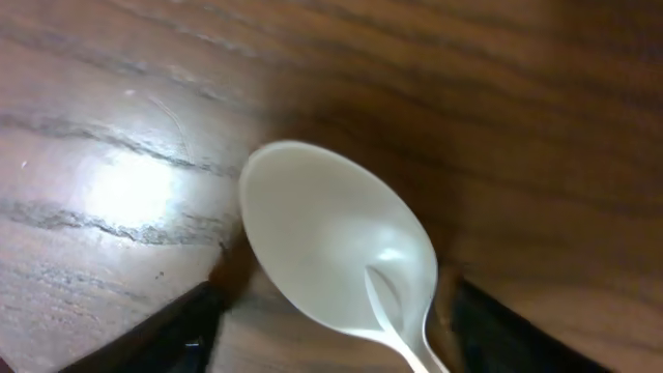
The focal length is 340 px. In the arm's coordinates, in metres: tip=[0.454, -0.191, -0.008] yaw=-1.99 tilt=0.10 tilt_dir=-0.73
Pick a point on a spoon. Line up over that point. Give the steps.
Spoon: pixel (333, 238)
Going straight down, the gripper lands at: (327, 308)
Error right in the image ~ 0.002 m
Error up in the image ~ 0.025 m
Image right, in the arm's axes = (cos(yaw), sin(yaw)) = (cos(-1.99), sin(-1.99)) = (-0.407, -0.913)
Image up, in the arm's axes = (-sin(yaw), cos(yaw)) = (0.913, -0.407)
Move = error right * image right + error up * image up = 0.002 * (-0.407, -0.913) + 0.025 * (0.913, -0.407) = (0.022, -0.012) m
New position = tip + move = (0.454, -0.191) + (0.022, -0.012) = (0.476, -0.203) m
Length of the move = sqrt(0.022**2 + (-0.012)**2) = 0.025 m
Lined up before moving (within 0.02 m)? 0.025 >= 0.02, so no
